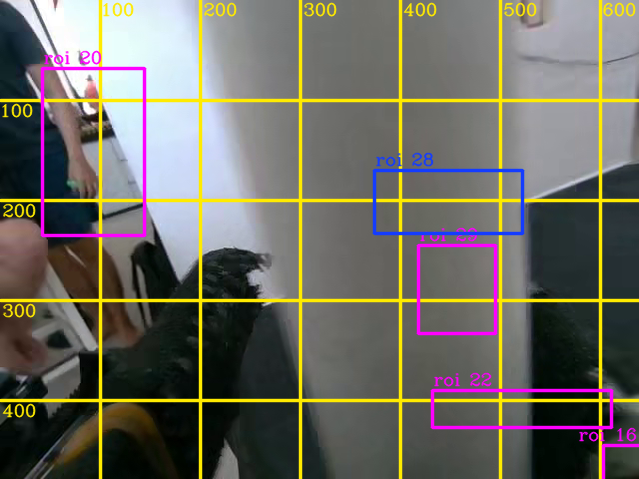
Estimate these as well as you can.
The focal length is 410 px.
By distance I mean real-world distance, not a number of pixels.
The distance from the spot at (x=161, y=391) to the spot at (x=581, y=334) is 66 mm.
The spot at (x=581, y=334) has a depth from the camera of 64 mm.
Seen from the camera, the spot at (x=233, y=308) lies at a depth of 73 mm.
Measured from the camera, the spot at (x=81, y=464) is 55 mm away.
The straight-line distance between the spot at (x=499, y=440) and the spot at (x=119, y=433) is 57 mm.
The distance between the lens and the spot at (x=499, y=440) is 63 mm.
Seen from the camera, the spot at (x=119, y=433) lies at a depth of 57 mm.
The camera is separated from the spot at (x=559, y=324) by 64 mm.
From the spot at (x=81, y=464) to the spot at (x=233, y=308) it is 31 mm.
